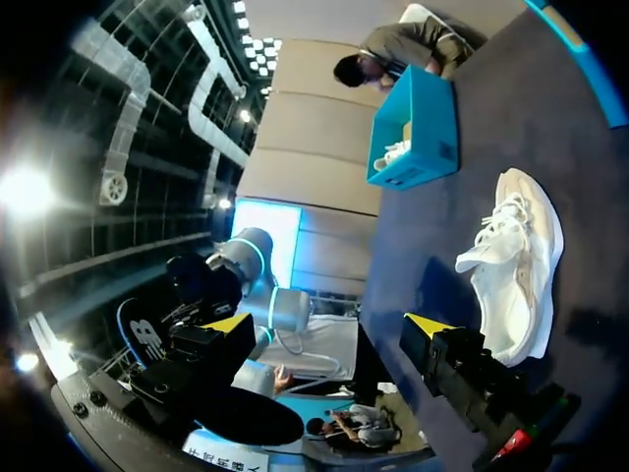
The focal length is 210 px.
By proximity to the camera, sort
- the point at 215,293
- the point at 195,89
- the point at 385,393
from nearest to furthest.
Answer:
the point at 215,293, the point at 385,393, the point at 195,89

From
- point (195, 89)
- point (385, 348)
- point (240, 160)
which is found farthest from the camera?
point (240, 160)

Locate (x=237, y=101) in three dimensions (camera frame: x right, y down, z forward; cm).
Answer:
(-307.2, -471.7, 531.2)

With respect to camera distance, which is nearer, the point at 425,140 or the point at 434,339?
the point at 434,339

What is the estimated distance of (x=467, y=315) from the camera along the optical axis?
328mm

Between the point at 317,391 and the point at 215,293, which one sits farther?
the point at 317,391

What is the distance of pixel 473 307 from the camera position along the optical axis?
0.317 m

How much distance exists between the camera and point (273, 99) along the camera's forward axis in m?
2.039

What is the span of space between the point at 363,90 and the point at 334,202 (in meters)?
1.515

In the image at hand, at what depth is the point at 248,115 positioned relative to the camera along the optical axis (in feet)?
18.181

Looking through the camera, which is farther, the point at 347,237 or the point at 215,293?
the point at 347,237

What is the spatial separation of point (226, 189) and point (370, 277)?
650.7cm

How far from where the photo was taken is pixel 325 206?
204.3 centimetres

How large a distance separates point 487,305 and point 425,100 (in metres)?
0.474

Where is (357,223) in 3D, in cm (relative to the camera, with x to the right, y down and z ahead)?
(29.1, -18.4, 208.6)

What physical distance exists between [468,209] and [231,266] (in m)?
0.477

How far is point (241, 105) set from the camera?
213.17 inches

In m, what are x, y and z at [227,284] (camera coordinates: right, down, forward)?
(-0.150, 0.064, 0.278)

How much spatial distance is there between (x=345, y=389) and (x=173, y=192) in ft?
19.636

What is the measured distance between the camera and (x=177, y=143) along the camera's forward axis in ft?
12.804

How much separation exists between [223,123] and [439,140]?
277.54 inches

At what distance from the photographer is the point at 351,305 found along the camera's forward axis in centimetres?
228.5

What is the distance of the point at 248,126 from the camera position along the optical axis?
18.640ft
